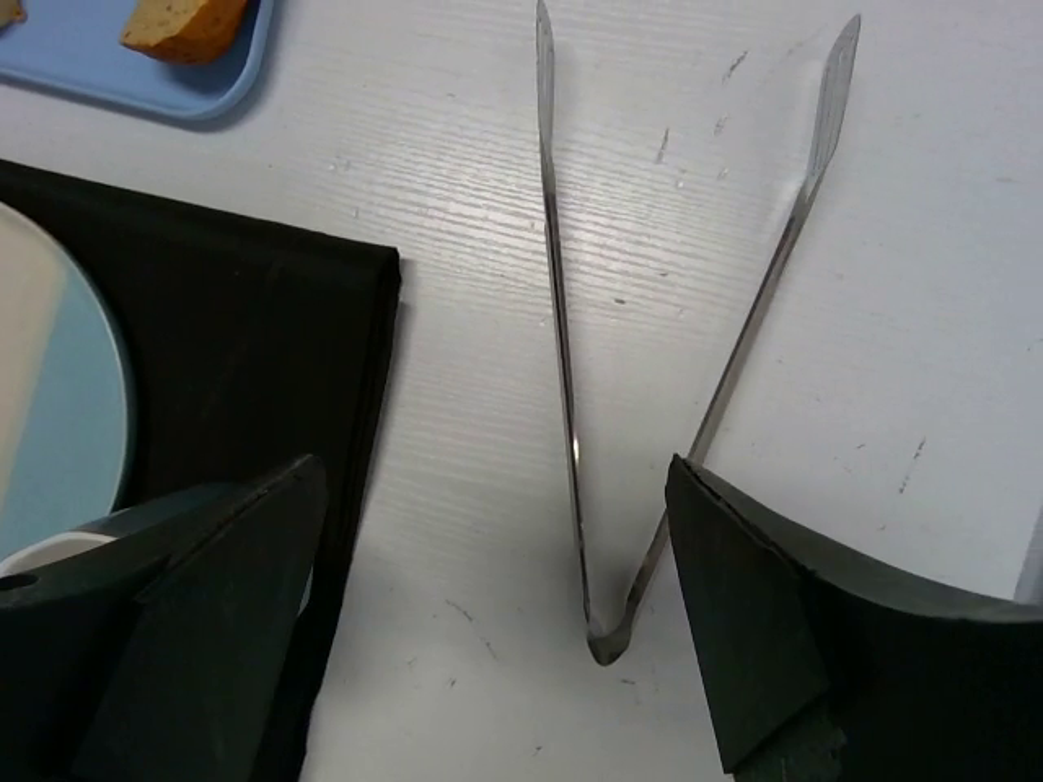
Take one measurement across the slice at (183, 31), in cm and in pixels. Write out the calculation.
True size ≈ 4.6 cm
Opposite edges: (123, 31), (235, 31)
Apparent size = 235 - 123 = 112 px
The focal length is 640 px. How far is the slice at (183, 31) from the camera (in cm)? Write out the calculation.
Distance = focal length · true size / apparent size = 640 · 4.6 / 112 = 26.3 cm
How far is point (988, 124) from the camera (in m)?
0.26
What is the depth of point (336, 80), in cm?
29.0
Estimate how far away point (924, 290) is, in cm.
26.4
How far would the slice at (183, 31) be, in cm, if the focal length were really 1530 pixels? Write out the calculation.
Distance = focal length · true size / apparent size = 1530 · 4.6 / 112 = 62.8 cm
